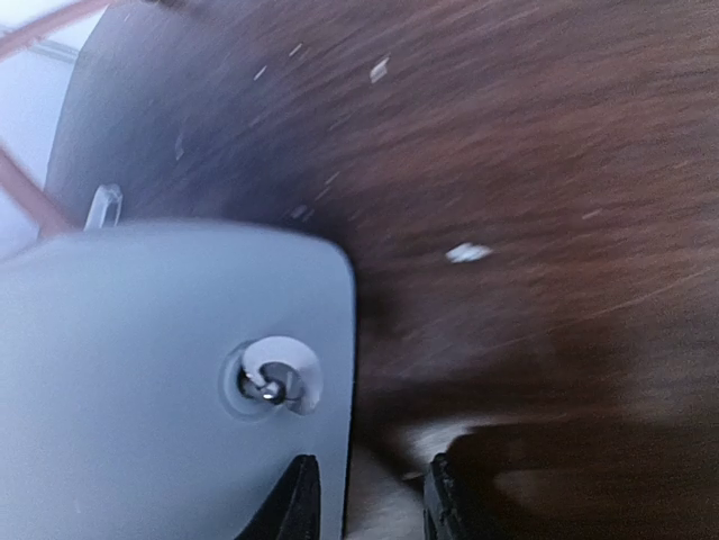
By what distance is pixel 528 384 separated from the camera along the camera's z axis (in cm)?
8.3

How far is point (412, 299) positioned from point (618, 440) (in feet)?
0.21

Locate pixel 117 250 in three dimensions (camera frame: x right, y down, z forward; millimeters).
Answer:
(-49, -3, 65)

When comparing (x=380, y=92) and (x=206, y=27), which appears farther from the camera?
(x=206, y=27)

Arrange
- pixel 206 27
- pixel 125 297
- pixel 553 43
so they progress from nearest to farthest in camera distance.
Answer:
pixel 125 297 → pixel 553 43 → pixel 206 27

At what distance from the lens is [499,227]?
90 millimetres

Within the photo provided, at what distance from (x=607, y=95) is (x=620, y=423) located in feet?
0.26

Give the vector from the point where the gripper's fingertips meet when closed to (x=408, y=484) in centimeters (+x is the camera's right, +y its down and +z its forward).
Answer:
(1.1, 0.8, 0.5)

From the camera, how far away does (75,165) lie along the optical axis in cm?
35.8

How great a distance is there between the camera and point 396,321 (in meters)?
0.10

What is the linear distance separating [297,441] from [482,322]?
5.6 cm

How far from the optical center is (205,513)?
0.07m

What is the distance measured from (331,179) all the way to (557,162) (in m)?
0.07

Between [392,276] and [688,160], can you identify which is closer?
[688,160]

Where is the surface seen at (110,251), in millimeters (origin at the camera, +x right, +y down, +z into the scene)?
(-50, -3, 64)

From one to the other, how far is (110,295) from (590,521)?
0.389 feet

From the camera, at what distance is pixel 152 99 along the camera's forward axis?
225 mm

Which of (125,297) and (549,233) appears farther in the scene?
(549,233)

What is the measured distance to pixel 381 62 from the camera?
0.11m

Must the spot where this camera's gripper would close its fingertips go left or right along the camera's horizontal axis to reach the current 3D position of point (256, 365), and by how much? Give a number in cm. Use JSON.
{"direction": "left", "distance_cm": 2.7}

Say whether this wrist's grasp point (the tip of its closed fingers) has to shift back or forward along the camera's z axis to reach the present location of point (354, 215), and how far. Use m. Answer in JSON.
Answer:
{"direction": "forward", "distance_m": 0.023}

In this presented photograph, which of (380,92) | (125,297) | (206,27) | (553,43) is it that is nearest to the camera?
(125,297)

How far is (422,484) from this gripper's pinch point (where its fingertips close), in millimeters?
16

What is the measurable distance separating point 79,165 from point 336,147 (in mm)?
400

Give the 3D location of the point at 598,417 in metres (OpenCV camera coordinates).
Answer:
(0.054, 0.035, 0.072)

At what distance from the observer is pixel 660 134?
68 millimetres

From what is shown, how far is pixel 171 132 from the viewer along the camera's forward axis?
197mm
